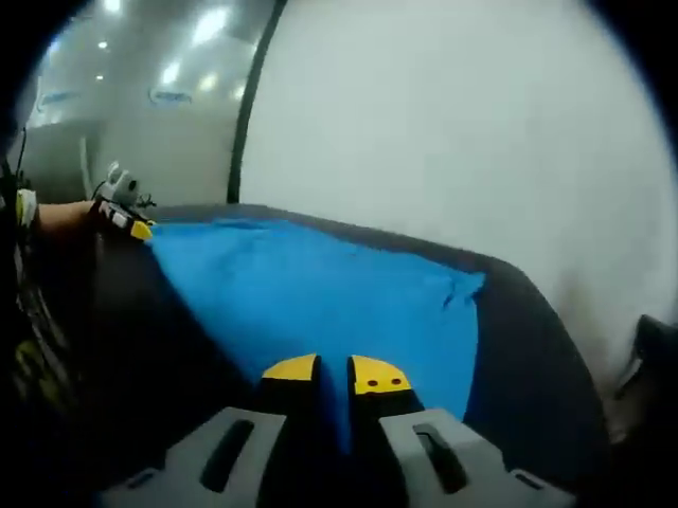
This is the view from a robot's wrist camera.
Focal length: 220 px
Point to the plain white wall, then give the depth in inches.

<456, 127>, 19.9 inches

